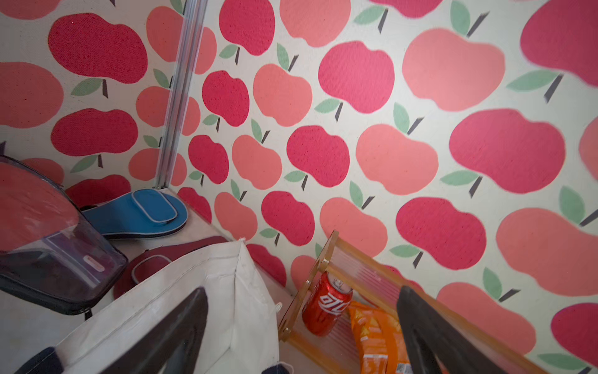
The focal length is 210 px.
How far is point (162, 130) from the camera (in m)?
0.750
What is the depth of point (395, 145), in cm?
50.8
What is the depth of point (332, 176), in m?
0.584
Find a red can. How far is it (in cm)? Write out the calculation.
Location: (329, 300)
Opposite edges: (310, 297), (340, 314)
Size in the image = √((340 - 310)² + (314 - 297)²) = 34 px
True size ≈ 6.1 cm
Depth = focal length · true size / size in the image = 210 · 6.1 / 34 = 37.7 cm
